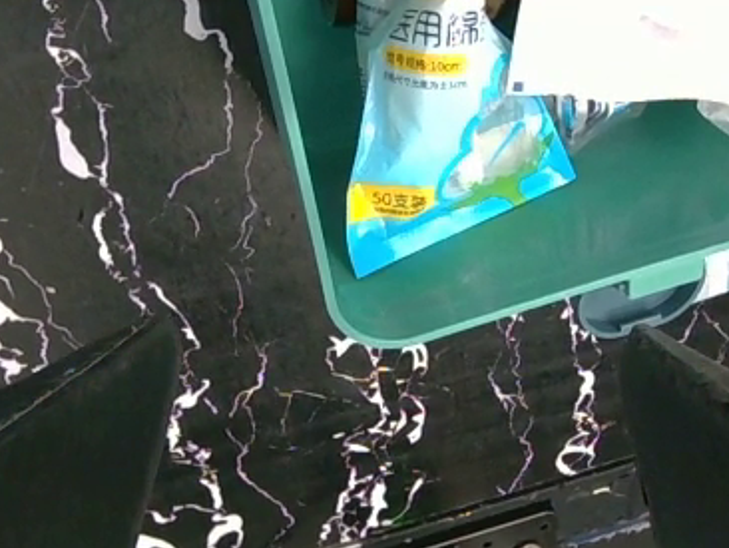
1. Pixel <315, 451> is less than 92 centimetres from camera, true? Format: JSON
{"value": true}
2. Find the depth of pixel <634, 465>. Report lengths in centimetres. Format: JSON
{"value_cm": 51.8}
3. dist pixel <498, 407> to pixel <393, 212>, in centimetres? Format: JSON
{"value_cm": 23.0}
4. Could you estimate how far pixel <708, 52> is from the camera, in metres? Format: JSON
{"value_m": 0.229}
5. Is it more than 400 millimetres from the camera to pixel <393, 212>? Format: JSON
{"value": false}
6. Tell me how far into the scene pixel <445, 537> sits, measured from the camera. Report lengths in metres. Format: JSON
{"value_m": 0.509}
